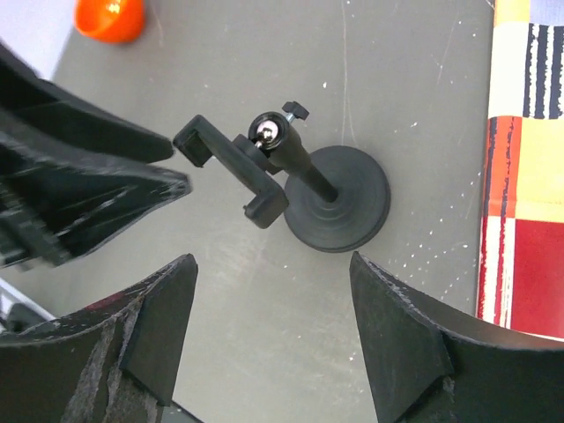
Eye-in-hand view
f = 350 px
Please report the distance between the lens and the spot at column 157, row 252. Roughly is fine.
=> I'd estimate 444mm.
how much behind the spot at column 44, row 178 is the spot at column 265, row 95
Roughly is fine.
=> Estimated 271mm.
From the camera, how far is the spot at column 470, row 259? Roughly is fine.
=> It's roughly 307mm from the lens.
Which one is farther, camera-wise: the spot at column 411, row 346 or the spot at column 546, row 175?
=> The spot at column 546, row 175 sits farther back.
Need depth of the spot at column 64, row 54 from the camera. Roughly is fine.
=> Looks like 615mm.
